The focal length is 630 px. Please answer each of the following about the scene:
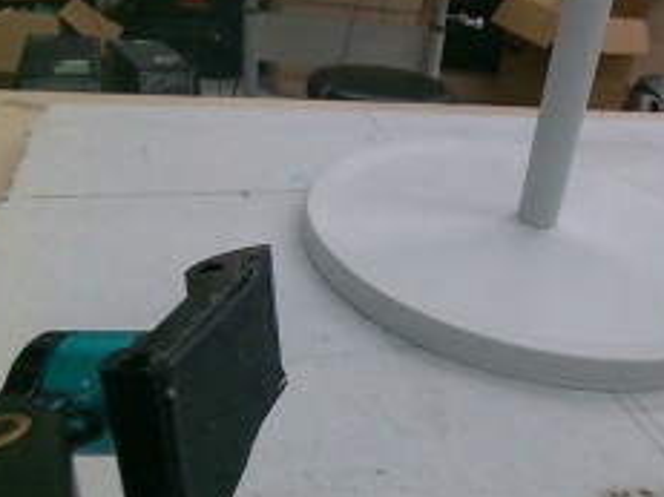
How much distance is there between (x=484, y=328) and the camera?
204 millimetres

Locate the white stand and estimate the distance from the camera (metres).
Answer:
(501,268), 0.242 metres

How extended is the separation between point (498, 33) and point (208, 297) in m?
2.789

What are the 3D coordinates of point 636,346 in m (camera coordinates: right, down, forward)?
(0.104, 0.034, 0.200)

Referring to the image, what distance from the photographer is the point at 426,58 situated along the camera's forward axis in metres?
2.047

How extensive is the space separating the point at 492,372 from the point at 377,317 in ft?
0.150

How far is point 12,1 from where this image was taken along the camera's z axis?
2.485 metres

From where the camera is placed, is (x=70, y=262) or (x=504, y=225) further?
(x=504, y=225)

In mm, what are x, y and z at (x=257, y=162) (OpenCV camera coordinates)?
(-39, -46, 349)

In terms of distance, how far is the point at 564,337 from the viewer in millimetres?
202

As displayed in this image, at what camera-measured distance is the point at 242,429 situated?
0.279 feet

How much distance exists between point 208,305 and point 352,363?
0.132 metres

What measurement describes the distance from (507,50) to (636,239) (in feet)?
8.125

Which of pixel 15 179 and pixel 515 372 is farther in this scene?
pixel 15 179

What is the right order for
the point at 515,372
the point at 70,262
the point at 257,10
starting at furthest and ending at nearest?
the point at 257,10 → the point at 70,262 → the point at 515,372

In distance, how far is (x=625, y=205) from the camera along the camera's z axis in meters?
0.307

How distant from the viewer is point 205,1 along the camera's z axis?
102.74 inches

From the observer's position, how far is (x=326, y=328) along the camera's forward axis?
221 mm
